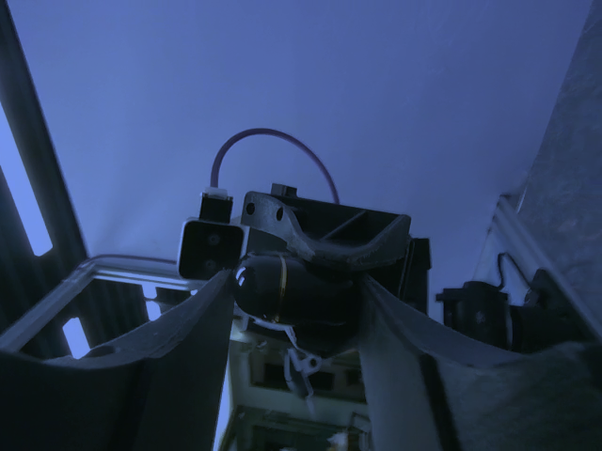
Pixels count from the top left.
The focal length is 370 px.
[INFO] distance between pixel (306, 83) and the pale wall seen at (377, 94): 0.13 metres
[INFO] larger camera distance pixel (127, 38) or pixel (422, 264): Pixel (127, 38)
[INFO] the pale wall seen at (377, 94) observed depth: 0.63 metres
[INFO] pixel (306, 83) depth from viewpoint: 0.64 metres
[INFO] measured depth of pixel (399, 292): 0.19 metres
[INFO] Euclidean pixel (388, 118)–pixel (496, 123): 0.18 metres
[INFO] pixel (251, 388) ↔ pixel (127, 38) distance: 4.19 metres
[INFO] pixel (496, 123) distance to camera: 0.62 metres
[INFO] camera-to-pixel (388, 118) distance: 0.65 metres
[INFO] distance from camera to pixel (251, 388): 4.21 metres
